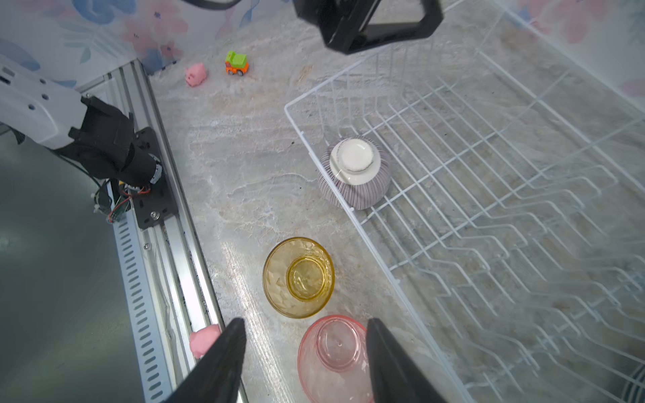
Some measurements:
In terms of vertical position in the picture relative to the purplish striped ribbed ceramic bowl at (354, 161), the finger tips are further down.
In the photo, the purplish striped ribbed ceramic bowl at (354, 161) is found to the right of the gripper.
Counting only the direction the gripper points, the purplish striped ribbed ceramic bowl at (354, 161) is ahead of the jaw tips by 0.227 m.
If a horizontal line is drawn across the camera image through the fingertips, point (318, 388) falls below it.
